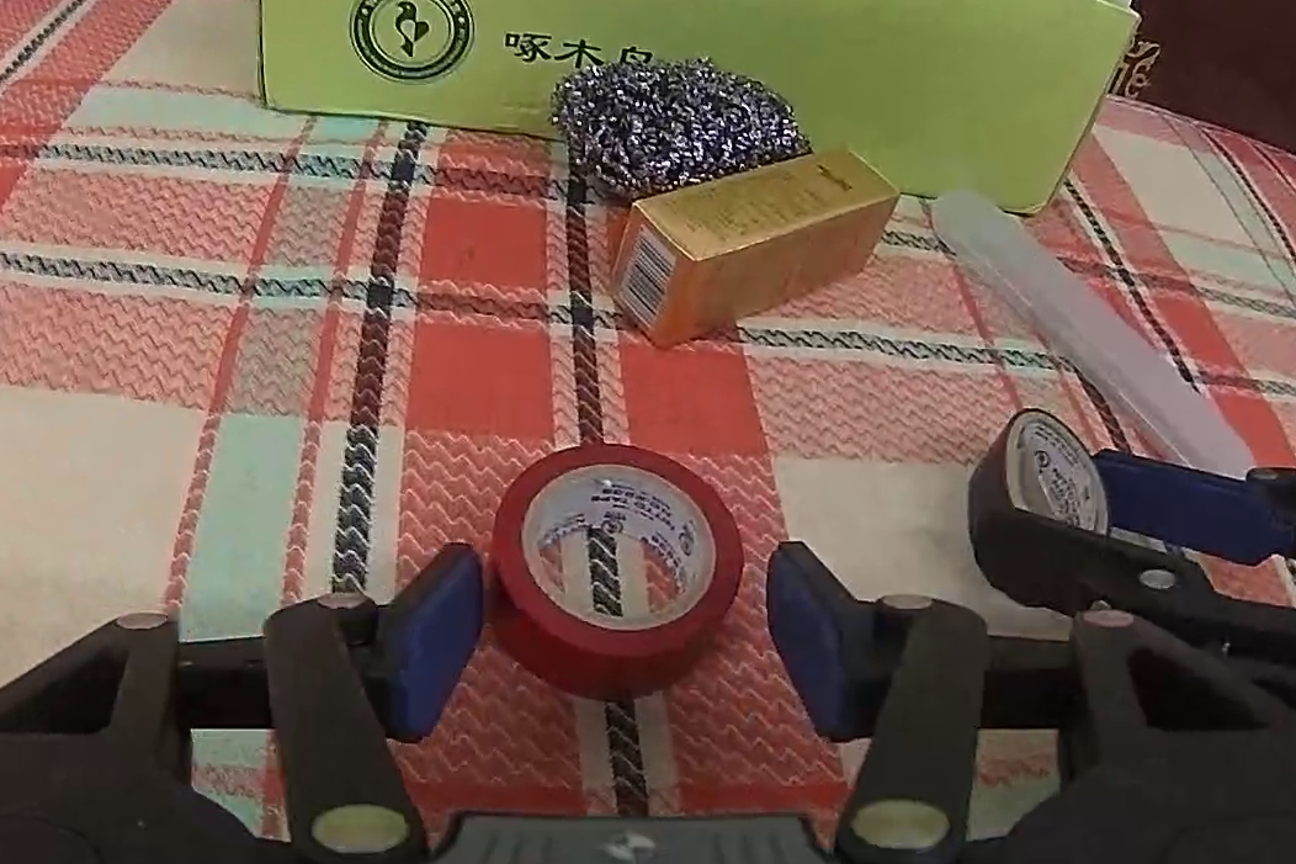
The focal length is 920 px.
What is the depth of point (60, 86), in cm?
25.6
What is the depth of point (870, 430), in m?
0.222
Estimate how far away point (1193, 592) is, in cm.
13.4
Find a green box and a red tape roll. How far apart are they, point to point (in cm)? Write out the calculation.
Green box: pixel (951, 69), depth ≈ 26.9 cm
Red tape roll: pixel (582, 647), depth ≈ 14.7 cm
Gap in the image plane ≈ 17.6 cm
Depth gap = 26.9 - 14.7 = 12.2 cm
Total distance = √(gap in the image plane² + depth gap²) = √(17.6² + 12.2²) = 21.4 cm
